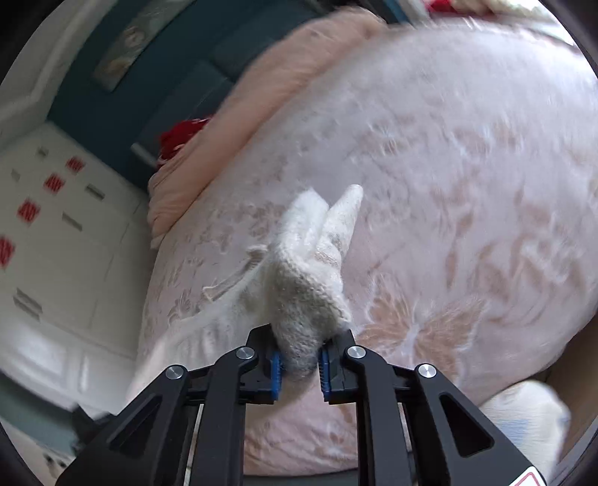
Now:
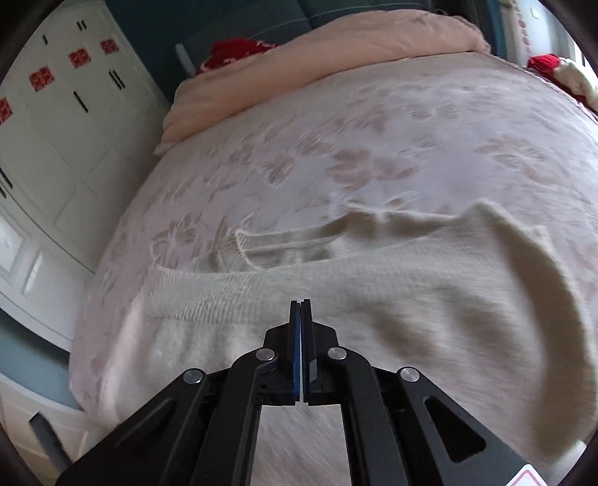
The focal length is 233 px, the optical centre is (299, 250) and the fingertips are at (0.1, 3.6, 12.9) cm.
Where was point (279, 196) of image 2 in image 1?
[227, 259]
